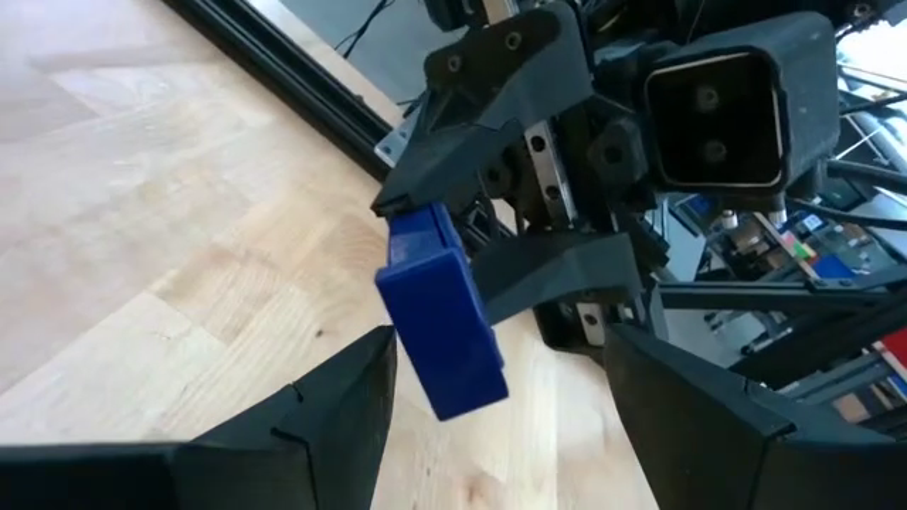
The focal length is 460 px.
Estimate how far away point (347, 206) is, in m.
0.364
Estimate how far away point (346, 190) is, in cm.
37.6
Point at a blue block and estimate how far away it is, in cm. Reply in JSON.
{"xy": [427, 285], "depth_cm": 8.6}
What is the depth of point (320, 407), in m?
0.067
